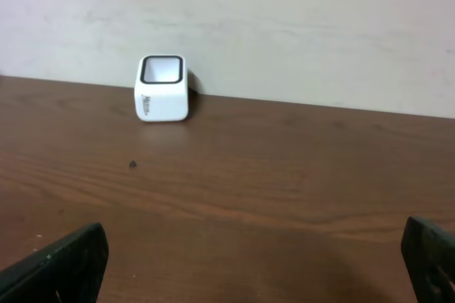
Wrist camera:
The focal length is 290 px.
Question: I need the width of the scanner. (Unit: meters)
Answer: 0.088 m

